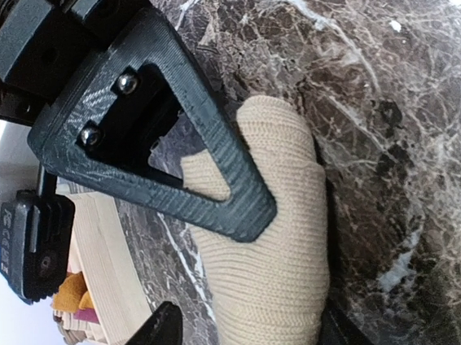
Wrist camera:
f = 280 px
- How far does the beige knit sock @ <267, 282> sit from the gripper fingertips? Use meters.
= 0.028
